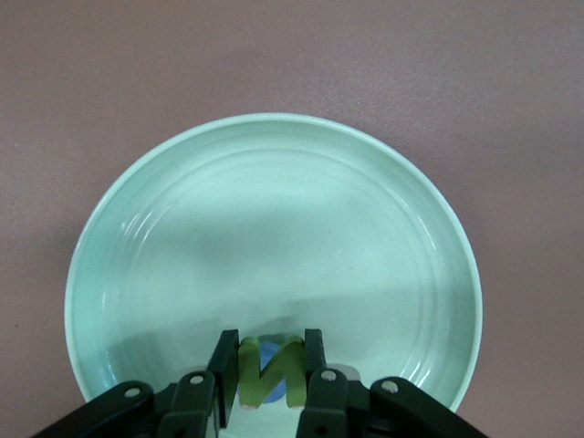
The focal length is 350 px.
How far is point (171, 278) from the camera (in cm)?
18.4
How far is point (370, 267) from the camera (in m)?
0.183
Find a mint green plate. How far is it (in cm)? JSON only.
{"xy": [260, 224], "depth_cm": 18.1}
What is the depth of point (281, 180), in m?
0.177
